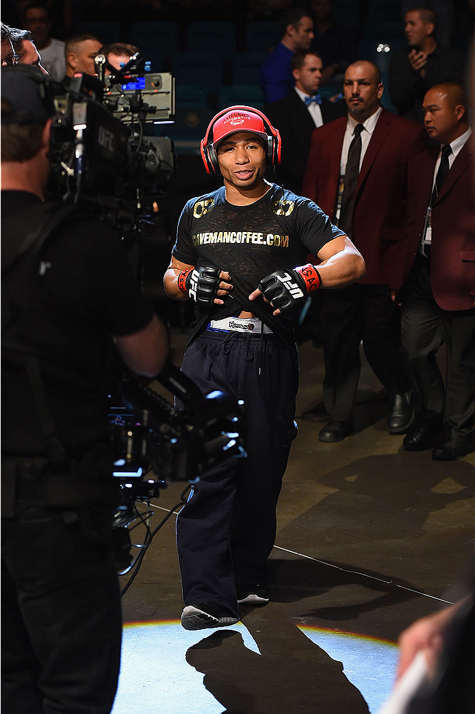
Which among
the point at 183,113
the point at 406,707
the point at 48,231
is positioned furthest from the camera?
the point at 183,113

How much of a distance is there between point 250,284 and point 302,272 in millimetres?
250

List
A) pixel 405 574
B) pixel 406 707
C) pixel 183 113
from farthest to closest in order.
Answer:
pixel 183 113
pixel 405 574
pixel 406 707

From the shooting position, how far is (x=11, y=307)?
6.54ft

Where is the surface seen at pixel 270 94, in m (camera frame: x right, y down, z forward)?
(0.30, -2.43, 8.48)

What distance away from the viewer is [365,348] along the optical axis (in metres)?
6.18

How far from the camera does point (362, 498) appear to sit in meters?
4.98

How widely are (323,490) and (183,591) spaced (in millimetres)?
1656

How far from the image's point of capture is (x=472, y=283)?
5.45 metres

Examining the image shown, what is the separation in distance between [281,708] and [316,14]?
7.95m

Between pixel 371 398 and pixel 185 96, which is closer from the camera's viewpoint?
pixel 371 398

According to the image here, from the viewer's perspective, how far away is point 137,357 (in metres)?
2.19

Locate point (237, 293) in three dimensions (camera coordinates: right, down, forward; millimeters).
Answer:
(-1, -253, 3633)

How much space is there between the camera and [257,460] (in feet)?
12.0

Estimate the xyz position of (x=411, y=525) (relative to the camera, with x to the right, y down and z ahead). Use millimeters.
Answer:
(874, 845, 4594)

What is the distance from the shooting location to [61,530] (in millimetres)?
2070

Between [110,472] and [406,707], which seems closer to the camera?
[406,707]

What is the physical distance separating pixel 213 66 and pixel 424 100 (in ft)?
17.9

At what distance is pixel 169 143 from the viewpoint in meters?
2.76

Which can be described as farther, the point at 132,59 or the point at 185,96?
the point at 185,96

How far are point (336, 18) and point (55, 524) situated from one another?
32.3 feet

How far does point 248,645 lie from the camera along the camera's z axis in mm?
3459

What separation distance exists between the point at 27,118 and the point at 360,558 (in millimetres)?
2834
